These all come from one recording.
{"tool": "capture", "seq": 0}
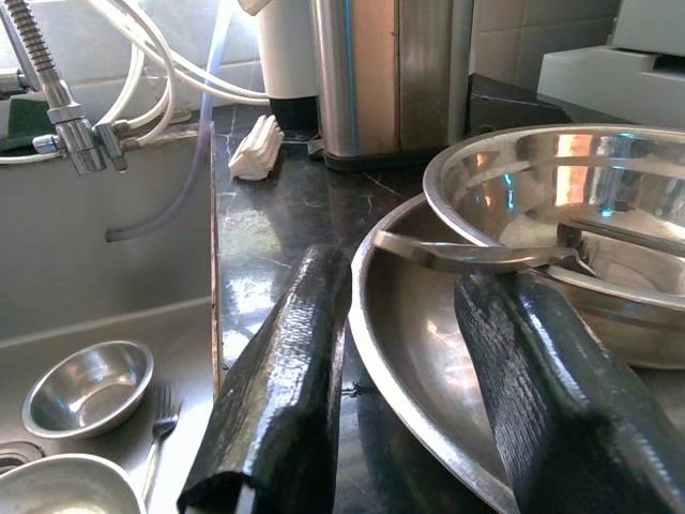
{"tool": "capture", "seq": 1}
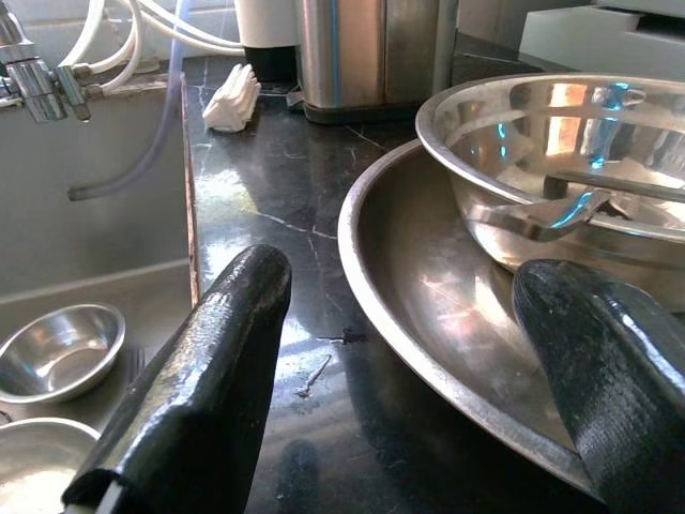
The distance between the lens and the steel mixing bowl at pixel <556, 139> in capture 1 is 194mm.
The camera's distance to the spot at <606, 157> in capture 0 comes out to 198mm.
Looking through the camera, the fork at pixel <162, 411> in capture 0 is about 446mm away.
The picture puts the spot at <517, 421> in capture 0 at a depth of 69mm.
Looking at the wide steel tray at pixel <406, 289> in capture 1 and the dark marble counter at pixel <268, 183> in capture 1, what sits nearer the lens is the wide steel tray.
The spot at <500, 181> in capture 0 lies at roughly 197mm from the camera.
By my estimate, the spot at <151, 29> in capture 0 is 343mm from the camera.
